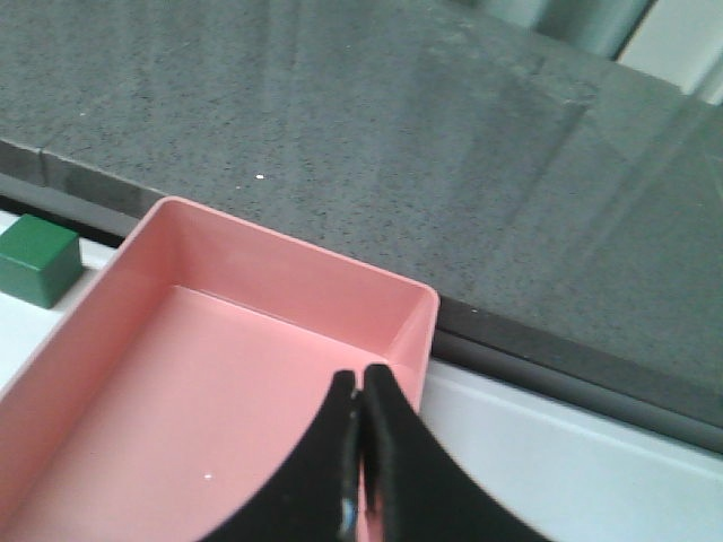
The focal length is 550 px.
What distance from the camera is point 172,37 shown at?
628 mm

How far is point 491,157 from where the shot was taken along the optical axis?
0.639m

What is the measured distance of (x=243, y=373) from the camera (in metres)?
0.468

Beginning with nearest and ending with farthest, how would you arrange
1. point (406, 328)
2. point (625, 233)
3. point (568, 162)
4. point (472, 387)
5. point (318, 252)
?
point (318, 252)
point (406, 328)
point (472, 387)
point (625, 233)
point (568, 162)

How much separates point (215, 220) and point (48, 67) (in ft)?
0.802

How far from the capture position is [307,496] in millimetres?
70

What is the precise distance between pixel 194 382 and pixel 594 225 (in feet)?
1.423

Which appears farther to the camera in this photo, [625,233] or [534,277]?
[625,233]

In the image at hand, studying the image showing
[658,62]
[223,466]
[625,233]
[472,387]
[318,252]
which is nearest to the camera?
[223,466]

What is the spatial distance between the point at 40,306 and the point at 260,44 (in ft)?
1.276

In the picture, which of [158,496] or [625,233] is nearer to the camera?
[158,496]

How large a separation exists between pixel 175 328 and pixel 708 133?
2.677ft

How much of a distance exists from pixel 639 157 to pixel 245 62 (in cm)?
51.5

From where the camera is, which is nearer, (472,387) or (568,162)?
(472,387)

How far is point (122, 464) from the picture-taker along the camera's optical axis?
0.395m

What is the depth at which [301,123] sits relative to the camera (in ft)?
1.919

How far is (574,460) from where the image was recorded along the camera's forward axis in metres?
0.503

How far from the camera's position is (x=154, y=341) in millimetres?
466

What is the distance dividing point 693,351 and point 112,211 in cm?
52.6

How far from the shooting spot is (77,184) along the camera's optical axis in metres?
0.472

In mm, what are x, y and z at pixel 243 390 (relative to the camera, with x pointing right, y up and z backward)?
(-94, -108, -458)

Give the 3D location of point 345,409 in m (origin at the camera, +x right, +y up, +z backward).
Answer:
(-0.002, -0.025, -0.093)

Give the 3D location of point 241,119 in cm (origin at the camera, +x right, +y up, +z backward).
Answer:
(-11.7, 13.9, -56.0)
